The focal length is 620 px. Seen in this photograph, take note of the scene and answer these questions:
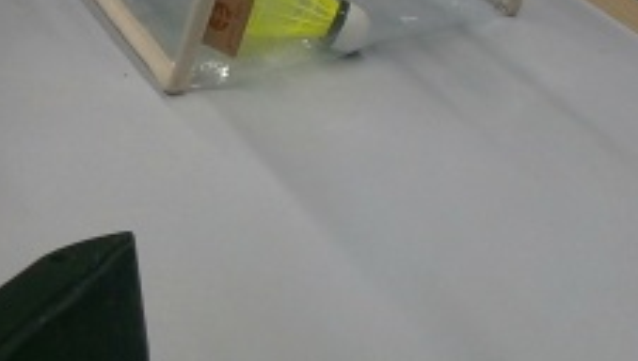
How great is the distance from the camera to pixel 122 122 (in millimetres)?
296

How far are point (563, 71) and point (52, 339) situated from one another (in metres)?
0.36

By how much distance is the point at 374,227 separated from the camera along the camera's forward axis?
0.867 ft

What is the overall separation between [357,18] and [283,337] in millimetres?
195

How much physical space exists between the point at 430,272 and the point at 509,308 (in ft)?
0.12

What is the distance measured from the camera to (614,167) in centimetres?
31.0

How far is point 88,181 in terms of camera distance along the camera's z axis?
26.7cm

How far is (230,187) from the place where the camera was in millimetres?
273

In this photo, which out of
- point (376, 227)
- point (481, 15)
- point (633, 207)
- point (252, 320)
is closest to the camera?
point (252, 320)

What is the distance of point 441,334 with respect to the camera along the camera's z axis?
228mm

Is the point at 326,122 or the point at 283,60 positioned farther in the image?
the point at 283,60

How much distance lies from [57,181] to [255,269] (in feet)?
0.30

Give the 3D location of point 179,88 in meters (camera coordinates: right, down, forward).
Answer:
(-0.067, -0.044, 0.312)

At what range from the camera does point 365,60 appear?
0.35 meters

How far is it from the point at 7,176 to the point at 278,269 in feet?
0.39

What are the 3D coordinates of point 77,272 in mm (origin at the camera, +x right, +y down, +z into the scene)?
(-29, 11, 77)

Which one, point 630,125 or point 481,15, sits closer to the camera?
point 630,125

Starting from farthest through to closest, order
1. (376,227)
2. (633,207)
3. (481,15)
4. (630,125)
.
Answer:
(481,15)
(630,125)
(633,207)
(376,227)

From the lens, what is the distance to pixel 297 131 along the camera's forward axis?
304 mm

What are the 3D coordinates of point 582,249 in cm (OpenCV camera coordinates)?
(12.0, 3.1, 26.6)

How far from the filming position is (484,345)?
0.743 ft

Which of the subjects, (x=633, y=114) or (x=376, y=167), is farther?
(x=633, y=114)

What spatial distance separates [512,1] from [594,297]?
0.787 ft
